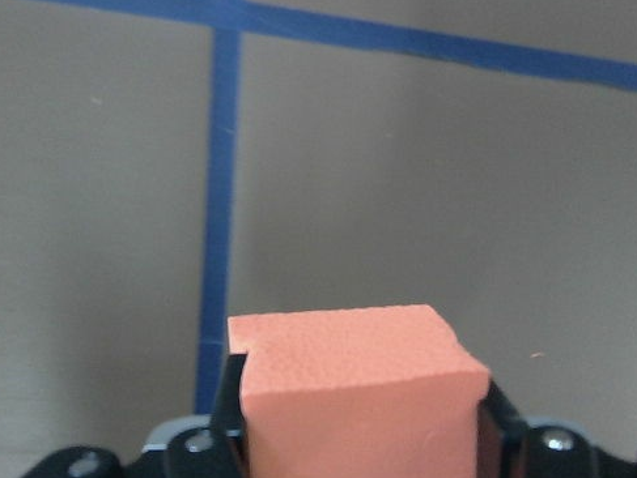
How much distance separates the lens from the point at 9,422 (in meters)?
0.210

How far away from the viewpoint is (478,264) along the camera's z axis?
219 millimetres

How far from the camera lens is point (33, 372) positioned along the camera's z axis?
20.8 cm

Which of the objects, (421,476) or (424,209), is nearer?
(421,476)

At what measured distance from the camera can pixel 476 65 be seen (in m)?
0.207

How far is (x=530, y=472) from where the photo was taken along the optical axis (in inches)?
4.06

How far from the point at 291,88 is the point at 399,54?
0.038m

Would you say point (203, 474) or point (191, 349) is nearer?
point (203, 474)

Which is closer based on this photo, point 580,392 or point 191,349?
point 191,349

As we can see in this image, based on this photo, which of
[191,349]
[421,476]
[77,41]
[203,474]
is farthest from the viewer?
[191,349]

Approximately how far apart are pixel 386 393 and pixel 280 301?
9.1cm

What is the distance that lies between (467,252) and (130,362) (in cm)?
12.4

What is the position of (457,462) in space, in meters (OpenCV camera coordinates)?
(0.029, 0.047, 0.129)

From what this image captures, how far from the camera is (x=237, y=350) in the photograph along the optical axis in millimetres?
147

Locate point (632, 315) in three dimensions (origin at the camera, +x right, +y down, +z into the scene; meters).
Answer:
(0.117, 0.029, 0.230)

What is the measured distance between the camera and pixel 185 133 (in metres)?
0.200

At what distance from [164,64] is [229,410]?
119mm

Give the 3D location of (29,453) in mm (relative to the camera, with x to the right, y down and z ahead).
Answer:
(-102, 76, 213)

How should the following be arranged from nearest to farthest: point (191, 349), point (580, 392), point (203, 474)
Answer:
1. point (203, 474)
2. point (191, 349)
3. point (580, 392)

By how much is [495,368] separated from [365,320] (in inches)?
3.56

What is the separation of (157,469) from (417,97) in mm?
148

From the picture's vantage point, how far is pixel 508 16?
0.205m

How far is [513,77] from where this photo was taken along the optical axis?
0.209 metres
